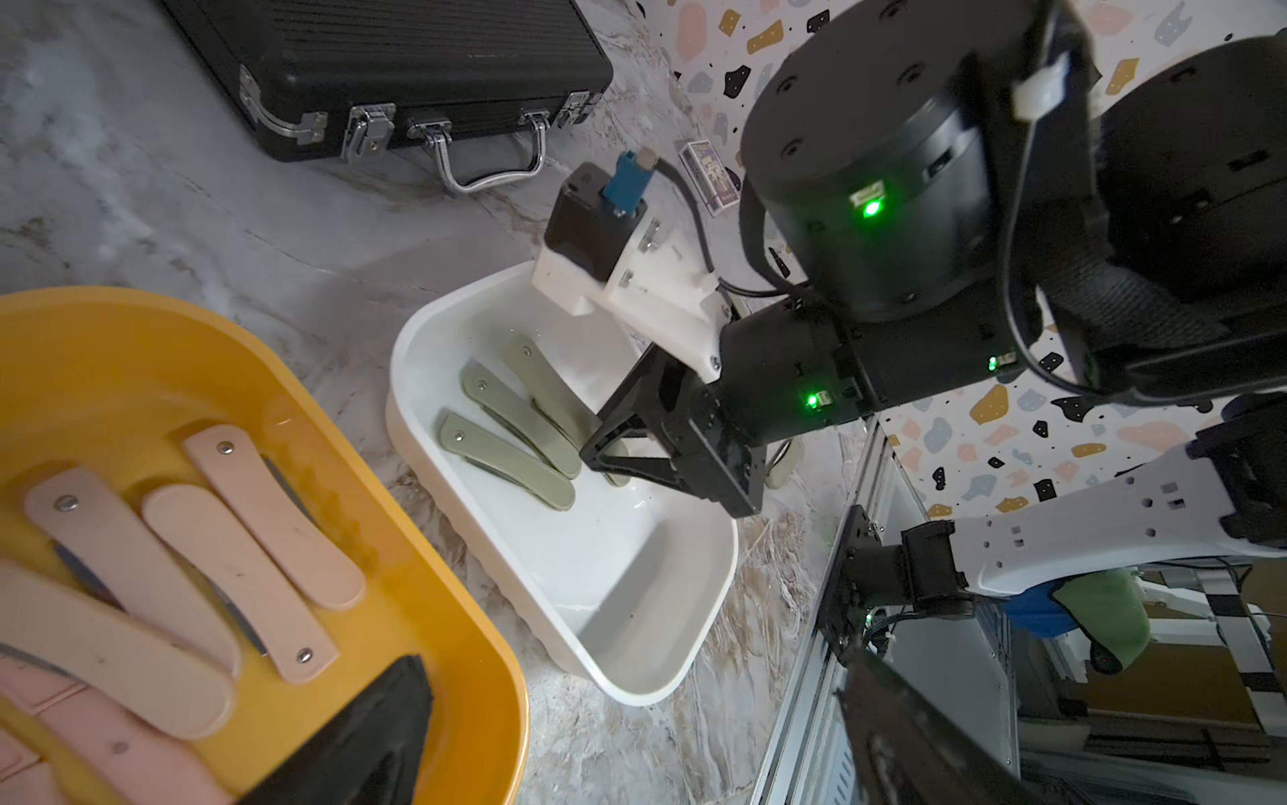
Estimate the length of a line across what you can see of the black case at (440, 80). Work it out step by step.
Real size: about 28.2 cm
Endpoints: (216, 80), (610, 80)
Size in pixels = 610 - 216 = 394 px
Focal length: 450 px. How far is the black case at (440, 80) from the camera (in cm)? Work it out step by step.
Depth = focal length * real size / size in pixels = 450 * 28.2 / 394 = 32.2 cm
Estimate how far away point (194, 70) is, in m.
0.25
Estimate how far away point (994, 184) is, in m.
0.11
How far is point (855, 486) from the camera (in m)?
0.64
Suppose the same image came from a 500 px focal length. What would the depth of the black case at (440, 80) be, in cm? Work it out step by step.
Depth = focal length * real size / size in pixels = 500 * 28.2 / 394 = 35.8 cm
